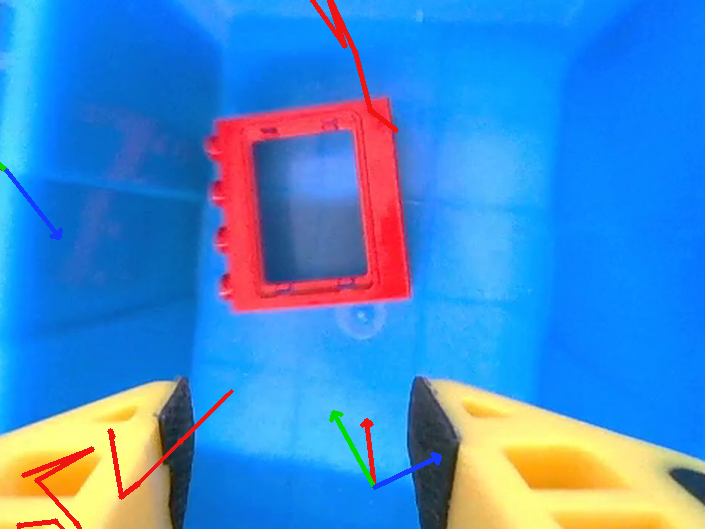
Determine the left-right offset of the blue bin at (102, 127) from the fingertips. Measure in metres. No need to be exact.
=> 0.05 left
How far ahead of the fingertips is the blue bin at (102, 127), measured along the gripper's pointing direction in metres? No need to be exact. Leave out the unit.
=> 0.07
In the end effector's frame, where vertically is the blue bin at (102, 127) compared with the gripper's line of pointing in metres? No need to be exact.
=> 0.02 up
